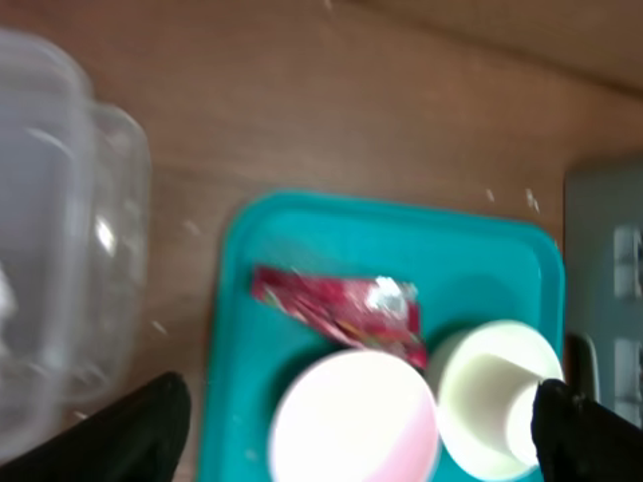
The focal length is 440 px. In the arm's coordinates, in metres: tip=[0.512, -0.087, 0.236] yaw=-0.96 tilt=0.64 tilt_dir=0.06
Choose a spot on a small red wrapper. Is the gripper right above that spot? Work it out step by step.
Small red wrapper: at (363, 312)
Going straight down, the gripper lands at: (242, 310)
Error right in the image ≈ 0.086 m
Error up in the image ≈ -0.001 m
Image right, in the arm's axes = (cos(yaw), sin(yaw)) = (cos(-0.96), sin(-0.96)) = (0.574, -0.819)
Image up, in the arm's axes = (-sin(yaw), cos(yaw)) = (0.819, 0.574)
Move = error right * image right + error up * image up = 0.086 * (0.574, -0.819) + (-0.001) * (0.819, 0.574) = (0.049, -0.071) m
New position = tip + move = (0.512, -0.087) + (0.049, -0.071) = (0.561, -0.158) m
Distance to move = sqrt(0.049^2 + (-0.071)^2) = 0.086 m
Lined up (within 0.02 m)? 0.086 >= 0.02, so no
